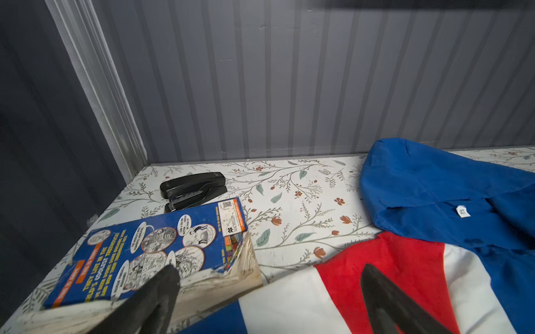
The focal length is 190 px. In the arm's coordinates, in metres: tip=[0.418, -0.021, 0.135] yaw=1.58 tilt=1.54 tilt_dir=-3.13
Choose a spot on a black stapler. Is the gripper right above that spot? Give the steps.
Black stapler: pixel (192, 188)
Where the gripper would land: below the picture
Offset right in the picture ≈ -0.121 m
Offset up in the picture ≈ 0.186 m
Picture right, in the arm's axes = (cos(yaw), sin(yaw)) = (cos(1.58), sin(1.58)) = (-0.009, 1.000)
Picture up, in the arm's axes = (-sin(yaw), cos(yaw)) = (-1.000, -0.009)
Move = offset right × picture right + offset up × picture up = -0.121 × (-0.009, 1.000) + 0.186 × (-1.000, -0.009) = (-0.185, -0.123) m
Target = tip + move = (0.418, -0.021) + (-0.185, -0.123) = (0.233, -0.144) m
Distance to move = √((-0.185)² + (-0.123)²) = 0.222 m
Lined up (within 0.02 m)? 0.222 ≥ 0.02, so no
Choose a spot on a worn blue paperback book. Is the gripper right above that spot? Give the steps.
Worn blue paperback book: pixel (150, 248)
Where the gripper would land: below the picture
Offset right in the picture ≈ -0.138 m
Offset up in the picture ≈ 0.088 m
Picture right, in the arm's axes = (cos(yaw), sin(yaw)) = (cos(1.58), sin(1.58)) = (-0.009, 1.000)
Picture up, in the arm's axes = (-sin(yaw), cos(yaw)) = (-1.000, -0.009)
Move = offset right × picture right + offset up × picture up = -0.138 × (-0.009, 1.000) + 0.088 × (-1.000, -0.009) = (-0.087, -0.139) m
Target = tip + move = (0.418, -0.021) + (-0.087, -0.139) = (0.331, -0.160) m
Distance to move = √((-0.087)² + (-0.139)²) = 0.164 m
Lined up (within 0.02 m)? 0.164 ≥ 0.02, so no
